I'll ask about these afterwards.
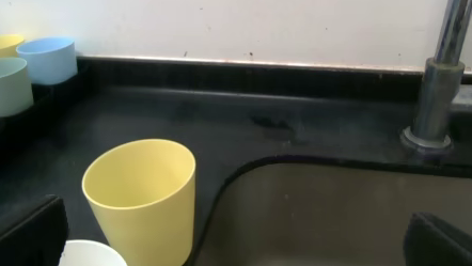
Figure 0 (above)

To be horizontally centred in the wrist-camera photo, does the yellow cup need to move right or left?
right

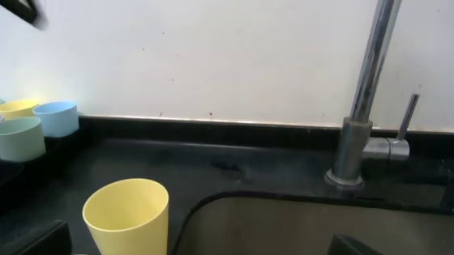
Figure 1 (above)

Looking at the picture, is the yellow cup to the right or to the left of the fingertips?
left

